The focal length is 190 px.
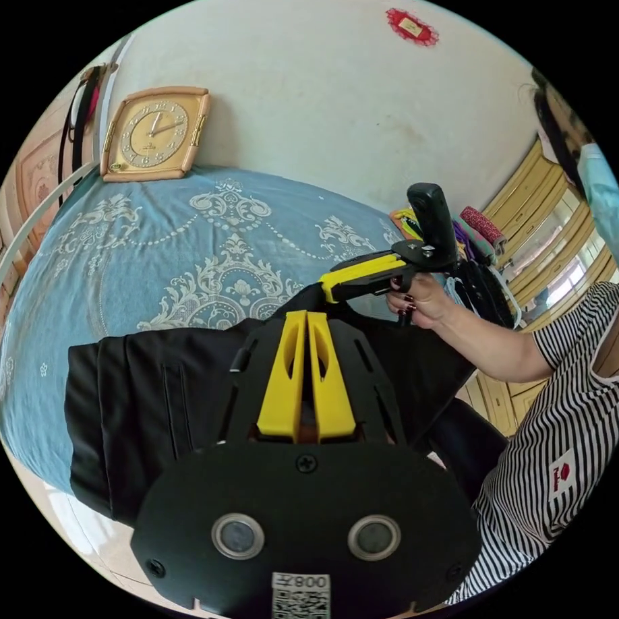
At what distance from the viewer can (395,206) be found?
1504mm

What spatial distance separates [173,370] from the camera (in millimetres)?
271

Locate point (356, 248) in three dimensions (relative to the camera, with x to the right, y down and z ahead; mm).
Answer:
(235, -308, 914)

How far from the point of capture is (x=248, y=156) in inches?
36.26

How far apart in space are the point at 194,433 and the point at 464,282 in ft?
4.933

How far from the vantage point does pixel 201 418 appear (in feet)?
0.828

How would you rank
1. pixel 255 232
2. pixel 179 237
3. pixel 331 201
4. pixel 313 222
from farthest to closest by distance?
pixel 331 201 → pixel 313 222 → pixel 255 232 → pixel 179 237

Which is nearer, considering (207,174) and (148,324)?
(148,324)

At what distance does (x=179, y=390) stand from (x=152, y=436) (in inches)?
3.90

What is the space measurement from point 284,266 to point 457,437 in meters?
0.968

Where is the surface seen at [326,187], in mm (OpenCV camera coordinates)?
(130, -909, 1246)

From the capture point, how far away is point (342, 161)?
1096 mm

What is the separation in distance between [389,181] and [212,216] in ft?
4.583

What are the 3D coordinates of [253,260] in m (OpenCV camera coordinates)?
(-0.182, -0.162, 0.597)

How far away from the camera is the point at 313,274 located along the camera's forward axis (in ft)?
2.216

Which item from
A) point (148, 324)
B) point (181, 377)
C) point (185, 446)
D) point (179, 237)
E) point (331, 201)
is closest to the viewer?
point (185, 446)

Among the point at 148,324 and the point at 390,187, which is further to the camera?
the point at 390,187

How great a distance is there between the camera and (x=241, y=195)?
79.6 centimetres

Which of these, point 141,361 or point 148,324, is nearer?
point 141,361

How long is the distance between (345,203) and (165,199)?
3.593 ft

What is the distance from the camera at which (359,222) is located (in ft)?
3.680

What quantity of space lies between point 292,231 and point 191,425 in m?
0.760

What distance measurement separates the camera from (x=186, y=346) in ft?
0.971
